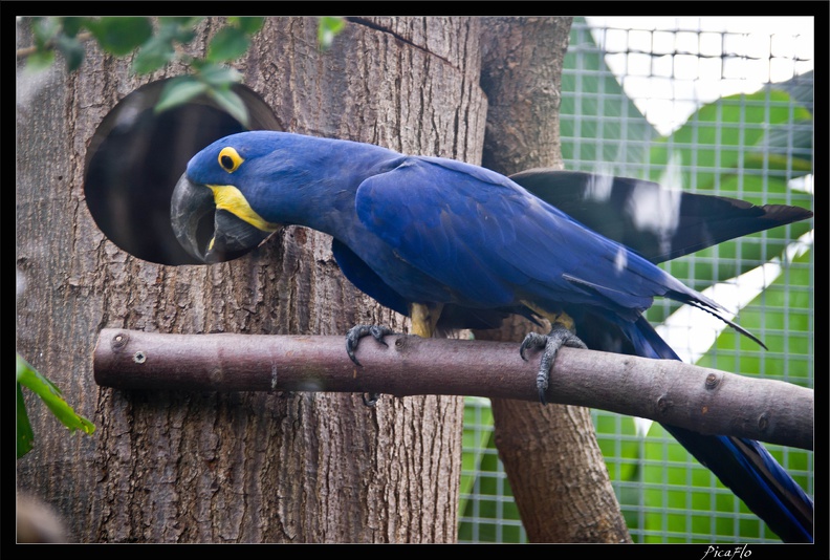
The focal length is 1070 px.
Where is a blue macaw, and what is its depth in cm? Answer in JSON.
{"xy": [490, 257], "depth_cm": 124.8}
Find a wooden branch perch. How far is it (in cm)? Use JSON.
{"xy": [466, 375], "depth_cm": 121.4}
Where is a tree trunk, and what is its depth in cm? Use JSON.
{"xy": [246, 295], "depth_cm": 134.6}
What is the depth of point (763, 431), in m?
1.106
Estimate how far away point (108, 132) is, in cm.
137.4
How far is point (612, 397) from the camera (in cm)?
115.7
